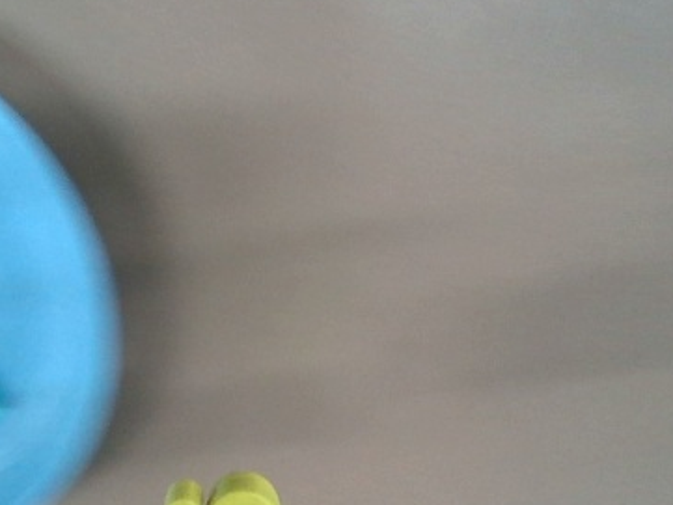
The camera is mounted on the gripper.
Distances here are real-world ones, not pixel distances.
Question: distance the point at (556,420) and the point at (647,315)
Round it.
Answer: approx. 5 centimetres

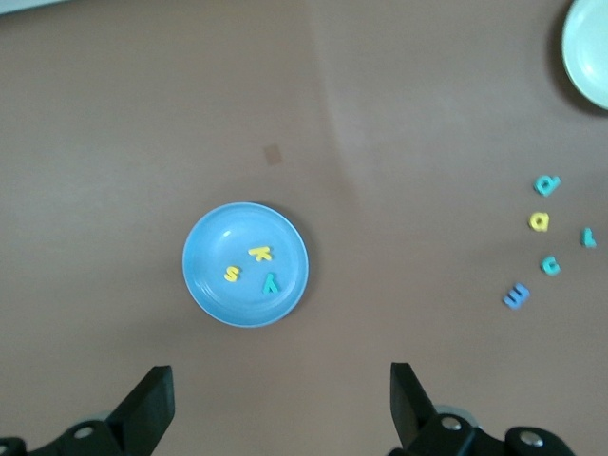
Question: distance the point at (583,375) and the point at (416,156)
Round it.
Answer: approx. 45 centimetres

